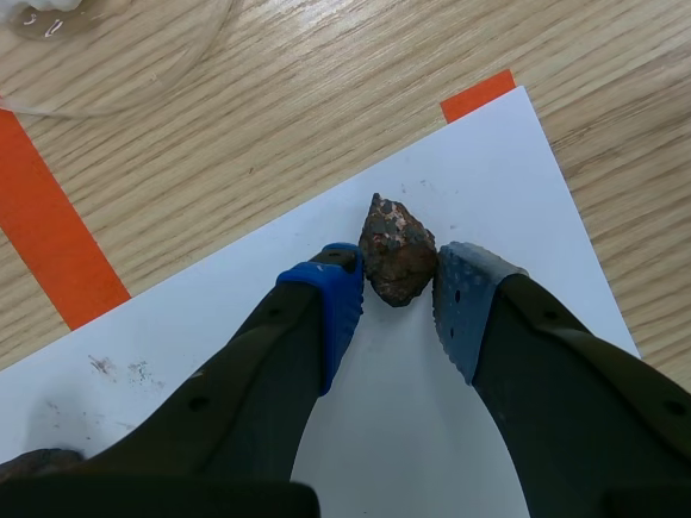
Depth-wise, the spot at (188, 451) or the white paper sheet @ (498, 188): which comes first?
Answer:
The spot at (188, 451)
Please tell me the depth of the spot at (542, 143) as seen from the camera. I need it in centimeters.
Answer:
11.9 cm
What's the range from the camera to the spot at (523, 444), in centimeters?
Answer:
9.9 cm
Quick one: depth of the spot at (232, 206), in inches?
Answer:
4.8 in
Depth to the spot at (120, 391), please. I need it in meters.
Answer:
0.132 m
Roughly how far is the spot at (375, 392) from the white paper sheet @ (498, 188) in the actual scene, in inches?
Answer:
2.6 in
